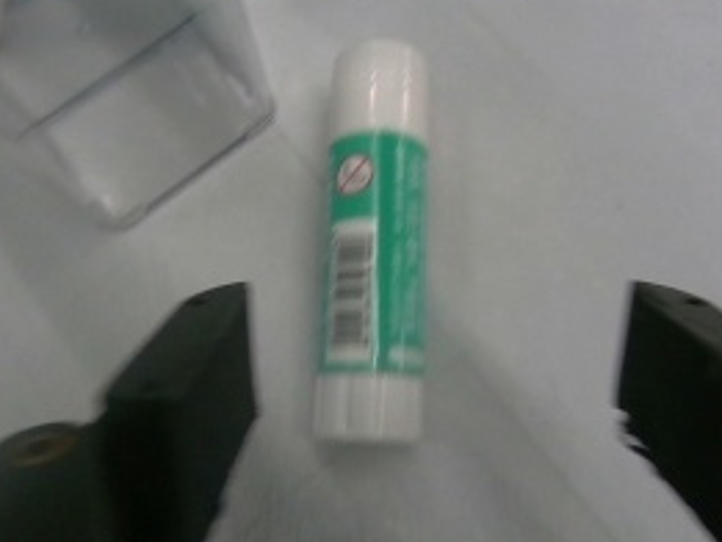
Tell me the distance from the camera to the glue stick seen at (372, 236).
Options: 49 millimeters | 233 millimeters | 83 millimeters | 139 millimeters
139 millimeters

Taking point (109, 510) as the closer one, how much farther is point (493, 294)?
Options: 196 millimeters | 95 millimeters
95 millimeters

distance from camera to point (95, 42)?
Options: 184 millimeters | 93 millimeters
184 millimeters

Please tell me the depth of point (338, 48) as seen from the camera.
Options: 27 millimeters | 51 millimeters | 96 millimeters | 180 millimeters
180 millimeters

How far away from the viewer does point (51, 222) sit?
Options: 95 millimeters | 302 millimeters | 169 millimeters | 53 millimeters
169 millimeters

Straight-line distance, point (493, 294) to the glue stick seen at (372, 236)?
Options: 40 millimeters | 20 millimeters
40 millimeters

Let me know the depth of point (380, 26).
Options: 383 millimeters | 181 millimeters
181 millimeters

